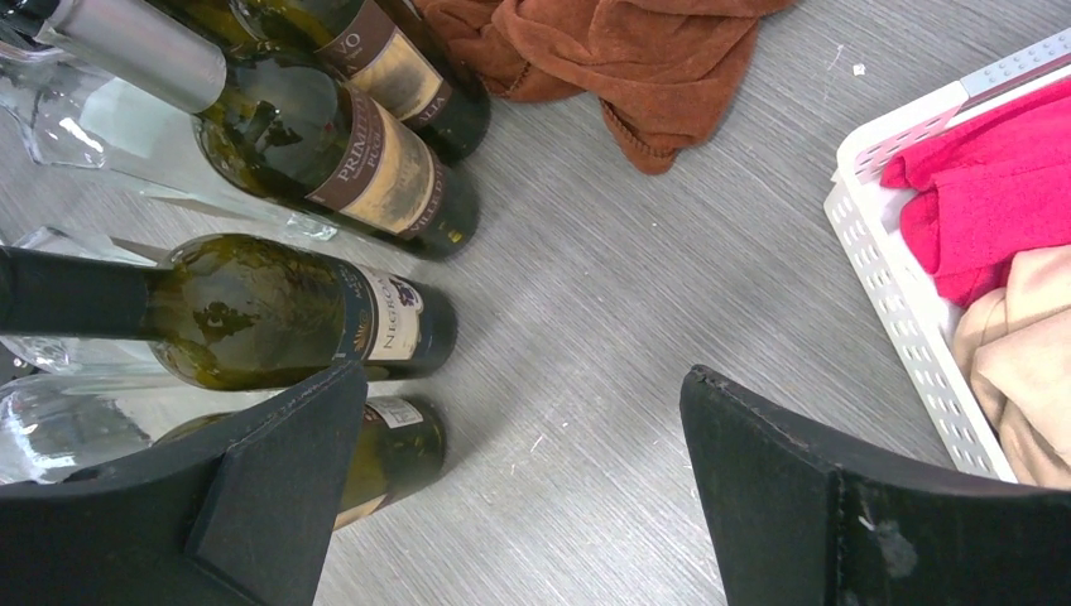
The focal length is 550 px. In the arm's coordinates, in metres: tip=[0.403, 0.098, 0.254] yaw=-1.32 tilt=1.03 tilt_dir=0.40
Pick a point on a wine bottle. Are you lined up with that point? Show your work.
Wine bottle: pixel (395, 463)
Spot straight below the gripper: (607, 382)
Gap right in the picture ≈ -0.122 m
Gap up in the picture ≈ -0.049 m
Picture right, in the arm's axes = (cos(yaw), sin(yaw)) = (cos(-1.32), sin(-1.32)) = (0.248, -0.969)
Picture up, in the arm's axes = (-sin(yaw), cos(yaw)) = (0.969, 0.248)
Move = gap right × picture right + gap up × picture up = -0.122 × (0.248, -0.969) + (-0.049) × (0.969, 0.248) = (-0.078, 0.106) m
Target = tip + move = (0.403, 0.098) + (-0.078, 0.106) = (0.325, 0.204) m
Length of the move = √((-0.078)² + 0.106²) = 0.132 m
Lined up (within 0.02 m)? 0.132 ≥ 0.02, so no
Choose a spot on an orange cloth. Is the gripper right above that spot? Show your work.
Orange cloth: pixel (656, 53)
Spot straight below the gripper: (607, 382)
Gap right in the picture ≈ 0.042 m
Gap up in the picture ≈ 0.216 m
Picture right, in the arm's axes = (cos(yaw), sin(yaw)) = (cos(-1.32), sin(-1.32)) = (0.248, -0.969)
Picture up, in the arm's axes = (-sin(yaw), cos(yaw)) = (0.969, 0.248)
Move = gap right × picture right + gap up × picture up = 0.042 × (0.248, -0.969) + 0.216 × (0.969, 0.248) = (0.220, 0.013) m
Target = tip + move = (0.403, 0.098) + (0.220, 0.013) = (0.623, 0.111) m
Length of the move = √(0.220² + 0.013²) = 0.220 m
Lined up (within 0.02 m)? 0.220 ≥ 0.02, so no
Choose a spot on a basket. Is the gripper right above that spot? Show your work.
Basket: pixel (920, 316)
Spot straight below the gripper: (607, 382)
Gap right in the picture ≈ 0.160 m
Gap up in the picture ≈ 0.029 m
Picture right, in the arm's axes = (cos(yaw), sin(yaw)) = (cos(-1.32), sin(-1.32)) = (0.248, -0.969)
Picture up, in the arm's axes = (-sin(yaw), cos(yaw)) = (0.969, 0.248)
Move = gap right × picture right + gap up × picture up = 0.160 × (0.248, -0.969) + 0.029 × (0.969, 0.248) = (0.068, -0.148) m
Target = tip + move = (0.403, 0.098) + (0.068, -0.148) = (0.471, -0.050) m
Length of the move = √(0.068² + (-0.148)²) = 0.163 m
Lined up (within 0.02 m)? 0.163 ≥ 0.02, so no
